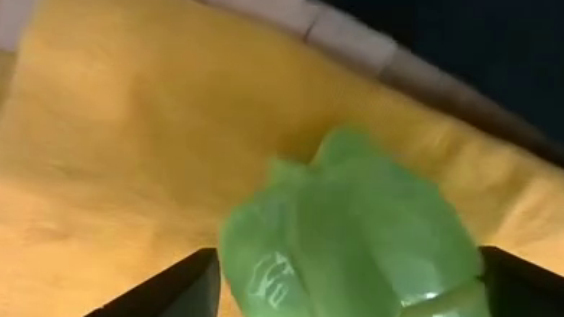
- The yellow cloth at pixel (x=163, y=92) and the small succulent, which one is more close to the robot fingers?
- the small succulent
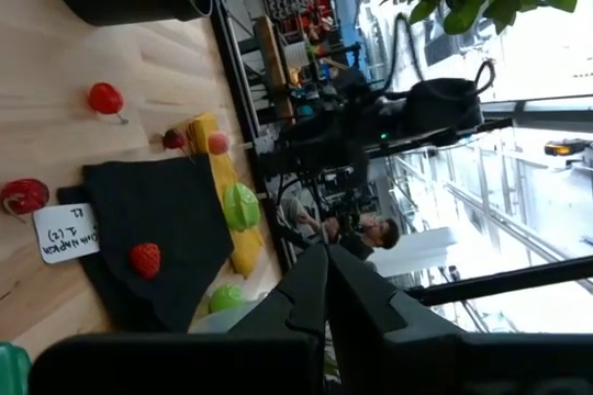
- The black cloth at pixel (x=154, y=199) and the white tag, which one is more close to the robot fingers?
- the white tag
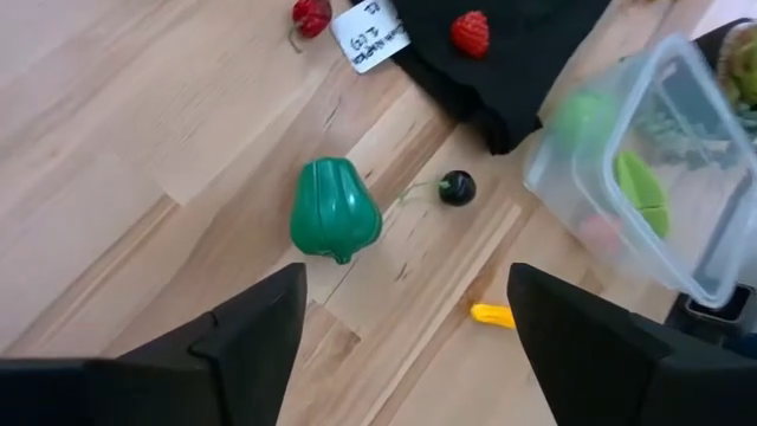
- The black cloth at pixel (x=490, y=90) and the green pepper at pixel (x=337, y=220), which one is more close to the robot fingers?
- the green pepper
